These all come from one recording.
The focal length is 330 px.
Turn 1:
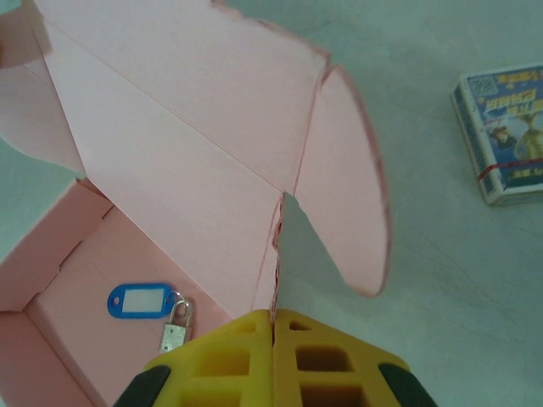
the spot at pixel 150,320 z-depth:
220 millimetres
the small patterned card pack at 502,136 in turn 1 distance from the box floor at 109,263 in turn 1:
275 millimetres
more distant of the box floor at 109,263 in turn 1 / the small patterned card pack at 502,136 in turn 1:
the box floor
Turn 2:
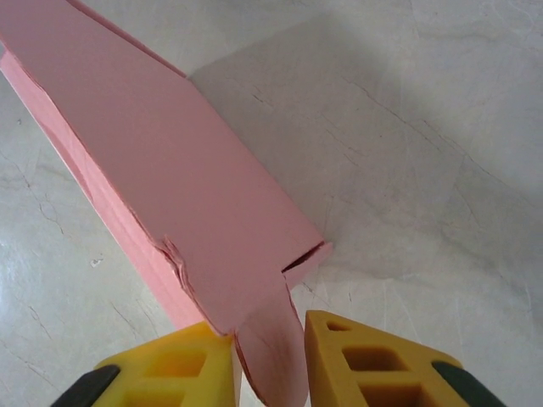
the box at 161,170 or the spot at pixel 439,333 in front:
the box at 161,170
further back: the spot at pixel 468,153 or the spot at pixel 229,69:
the spot at pixel 229,69
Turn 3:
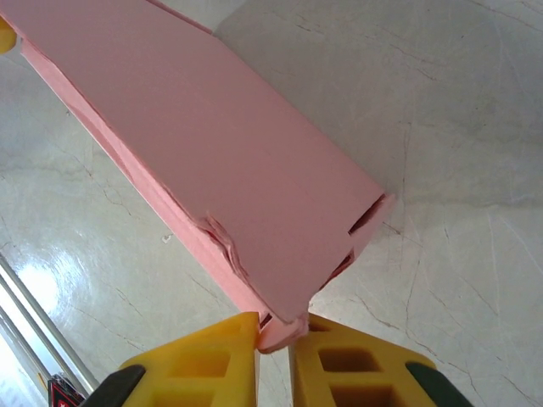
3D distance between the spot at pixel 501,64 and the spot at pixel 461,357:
149 millimetres
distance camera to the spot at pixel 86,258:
285 millimetres
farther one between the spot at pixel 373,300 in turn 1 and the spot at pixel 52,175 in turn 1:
the spot at pixel 52,175 in turn 1
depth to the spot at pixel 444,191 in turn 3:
170 millimetres
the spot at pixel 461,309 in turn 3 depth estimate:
174 millimetres
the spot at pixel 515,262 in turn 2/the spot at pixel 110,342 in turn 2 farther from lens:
the spot at pixel 110,342 in turn 2
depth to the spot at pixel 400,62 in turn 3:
171 millimetres
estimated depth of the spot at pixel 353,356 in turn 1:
66 millimetres
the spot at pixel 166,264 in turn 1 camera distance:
231 millimetres
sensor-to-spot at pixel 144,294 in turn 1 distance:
224 millimetres
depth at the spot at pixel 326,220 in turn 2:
203 millimetres
